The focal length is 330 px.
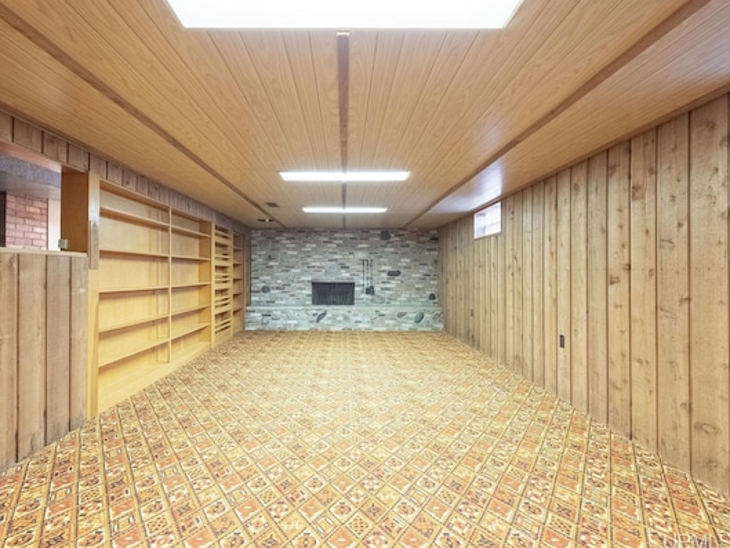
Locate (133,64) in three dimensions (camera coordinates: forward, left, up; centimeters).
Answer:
(136, 102, 92)

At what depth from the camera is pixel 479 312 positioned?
202 inches

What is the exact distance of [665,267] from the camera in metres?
2.23

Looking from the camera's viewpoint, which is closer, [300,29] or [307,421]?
[300,29]

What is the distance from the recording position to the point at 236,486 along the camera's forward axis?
5.81ft

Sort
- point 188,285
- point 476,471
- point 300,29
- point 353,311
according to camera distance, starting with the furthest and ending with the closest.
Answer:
point 353,311 > point 188,285 > point 476,471 > point 300,29

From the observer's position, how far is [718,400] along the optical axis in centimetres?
195

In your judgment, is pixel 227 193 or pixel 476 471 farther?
pixel 227 193

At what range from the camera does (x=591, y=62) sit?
148cm

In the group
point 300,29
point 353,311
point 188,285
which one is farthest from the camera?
point 353,311

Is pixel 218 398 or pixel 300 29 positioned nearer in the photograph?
pixel 300 29

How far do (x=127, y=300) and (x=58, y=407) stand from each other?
4.41ft

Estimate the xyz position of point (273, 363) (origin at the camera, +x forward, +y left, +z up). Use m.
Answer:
(4.18, 1.18, -1.14)

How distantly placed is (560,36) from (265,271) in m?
6.42

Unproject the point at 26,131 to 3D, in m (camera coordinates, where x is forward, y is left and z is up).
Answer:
(1.87, 2.09, 0.88)

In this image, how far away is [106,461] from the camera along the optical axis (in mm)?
1939

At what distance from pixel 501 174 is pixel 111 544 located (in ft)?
11.8

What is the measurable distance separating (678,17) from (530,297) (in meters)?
2.88

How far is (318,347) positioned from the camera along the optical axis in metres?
5.20

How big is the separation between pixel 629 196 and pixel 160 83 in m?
3.02

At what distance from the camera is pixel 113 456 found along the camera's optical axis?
1999 mm

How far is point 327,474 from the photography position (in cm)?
192

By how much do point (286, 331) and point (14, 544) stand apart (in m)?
5.09
